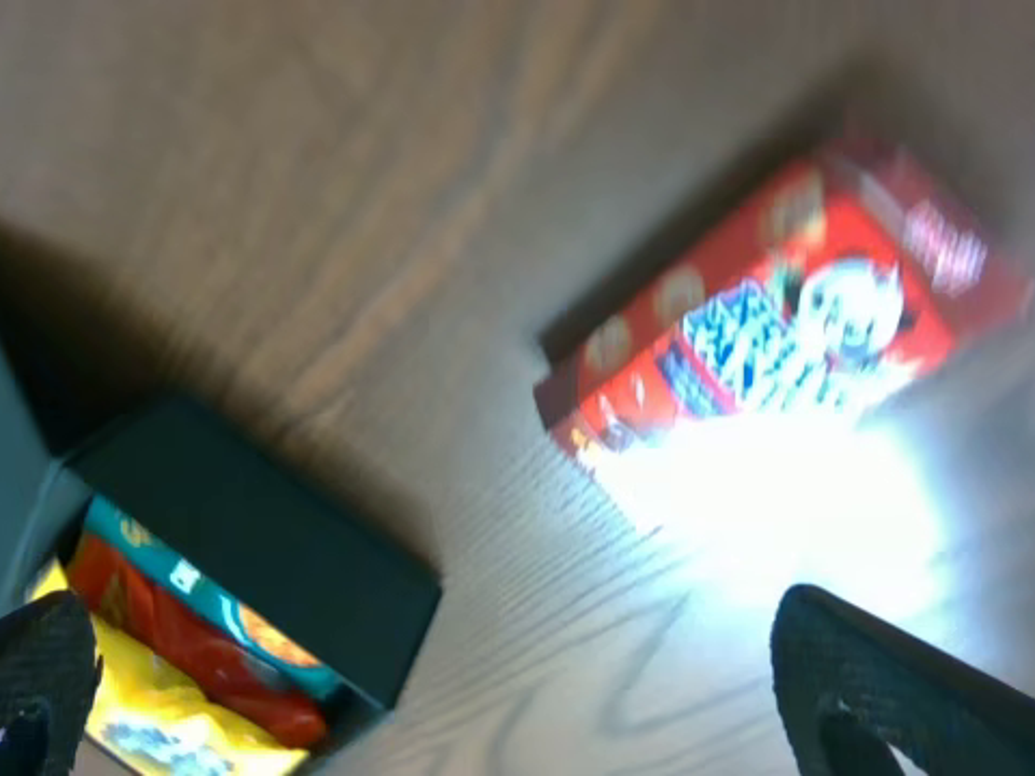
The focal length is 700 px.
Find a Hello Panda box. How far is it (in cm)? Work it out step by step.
Pixel: (844, 283)
Endpoints: (708, 233), (827, 413)
Span in pixels = √((827 − 708)² + (413 − 233)²) = 216 px
Actual span ≈ 7.0 cm
Distance from the camera = focal length × actual span / span in pixels = 700 × 7.0 / 216 = 22.7 cm
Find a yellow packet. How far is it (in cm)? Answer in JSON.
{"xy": [173, 733], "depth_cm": 35.5}
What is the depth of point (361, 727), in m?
0.34
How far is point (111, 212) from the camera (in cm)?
32.8
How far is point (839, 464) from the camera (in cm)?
27.6
